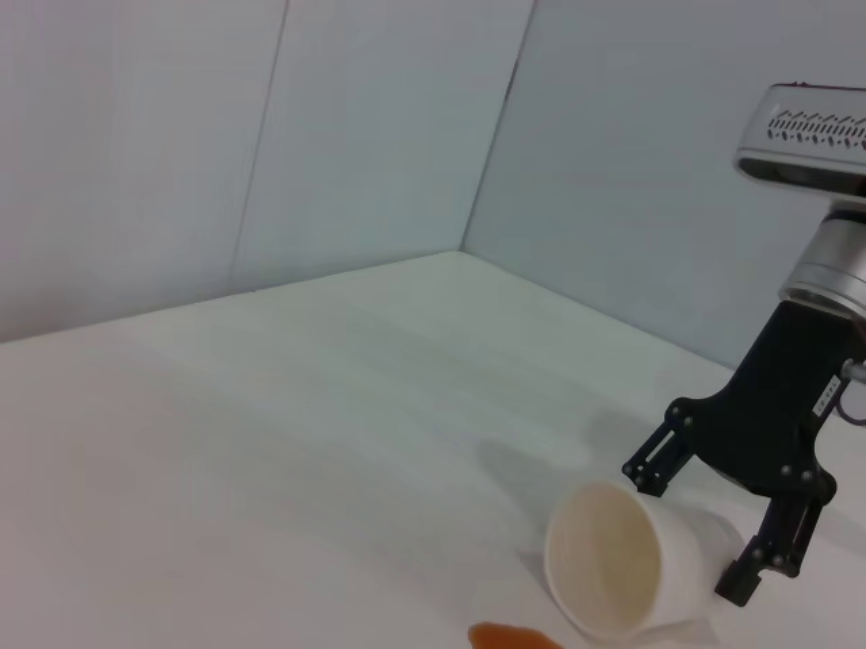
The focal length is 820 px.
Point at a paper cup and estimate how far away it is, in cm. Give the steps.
Location: (629, 560)
Edge pixels: (545, 542), (715, 595)
Apparent size = √((715 - 545)² + (595 - 542)²) = 178 px
Real size ≈ 8.3 cm
Depth = focal length × real size / apparent size = 820 × 8.3 / 178 = 38.2 cm
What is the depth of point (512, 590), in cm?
40.1
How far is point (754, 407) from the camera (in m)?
0.386
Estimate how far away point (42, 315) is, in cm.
50.9
